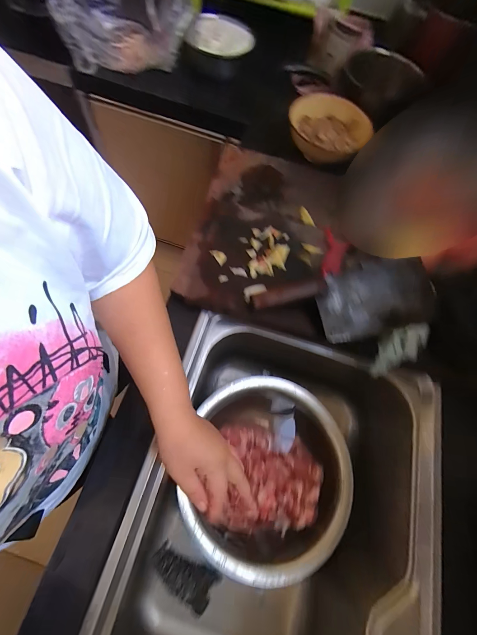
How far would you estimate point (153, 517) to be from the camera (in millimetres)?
530

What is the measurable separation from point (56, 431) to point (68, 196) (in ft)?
0.607

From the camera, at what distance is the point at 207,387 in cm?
63.0

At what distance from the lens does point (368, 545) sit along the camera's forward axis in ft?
1.606

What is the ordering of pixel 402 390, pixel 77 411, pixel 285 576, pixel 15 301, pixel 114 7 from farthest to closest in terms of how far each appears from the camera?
pixel 114 7 → pixel 402 390 → pixel 285 576 → pixel 77 411 → pixel 15 301

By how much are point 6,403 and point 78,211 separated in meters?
0.146

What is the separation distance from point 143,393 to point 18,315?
16.4 cm

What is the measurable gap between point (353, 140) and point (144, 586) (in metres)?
0.982

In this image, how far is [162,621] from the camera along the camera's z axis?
0.456 m

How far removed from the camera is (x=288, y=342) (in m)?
0.520

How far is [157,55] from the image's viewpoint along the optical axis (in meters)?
0.703

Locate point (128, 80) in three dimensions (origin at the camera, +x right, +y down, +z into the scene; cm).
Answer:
(-28.4, -60.8, 69.6)

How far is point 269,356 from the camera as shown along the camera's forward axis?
2.071ft

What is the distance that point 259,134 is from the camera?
726 millimetres

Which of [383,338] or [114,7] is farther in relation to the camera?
[114,7]

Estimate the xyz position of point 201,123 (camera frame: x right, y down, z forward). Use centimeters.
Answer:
(-10.0, -51.2, 73.1)

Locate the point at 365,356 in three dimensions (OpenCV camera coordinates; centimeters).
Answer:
(21.4, 6.6, 50.0)

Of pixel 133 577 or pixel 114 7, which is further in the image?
pixel 114 7

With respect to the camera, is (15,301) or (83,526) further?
(83,526)

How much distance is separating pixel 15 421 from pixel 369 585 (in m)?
0.552

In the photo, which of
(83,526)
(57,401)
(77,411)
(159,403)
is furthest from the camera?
(83,526)

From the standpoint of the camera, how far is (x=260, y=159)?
2.025 feet

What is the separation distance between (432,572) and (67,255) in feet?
2.029
